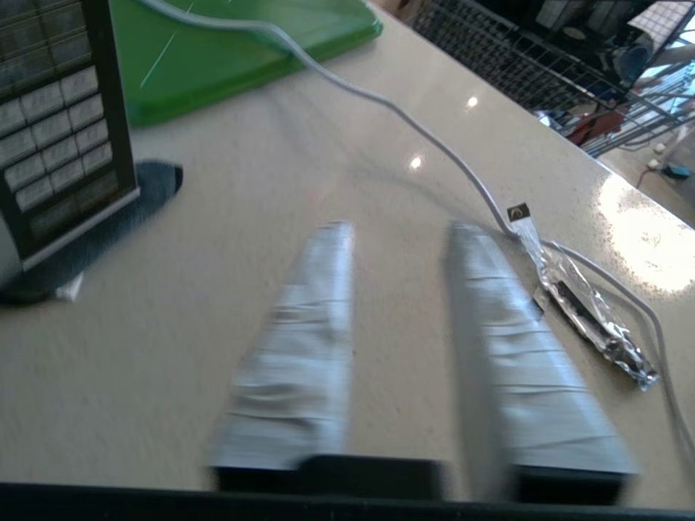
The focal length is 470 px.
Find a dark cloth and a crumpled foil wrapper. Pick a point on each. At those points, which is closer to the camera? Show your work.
Dark cloth: pixel (103, 224), depth ≈ 36.6 cm
Crumpled foil wrapper: pixel (591, 319), depth ≈ 47.0 cm
Comparison: 36.6 < 47.0
Closer to the camera: dark cloth
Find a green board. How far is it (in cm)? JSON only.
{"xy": [233, 51], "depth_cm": 50.7}
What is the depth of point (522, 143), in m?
0.599
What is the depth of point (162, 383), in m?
0.336
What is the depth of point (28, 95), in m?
0.243
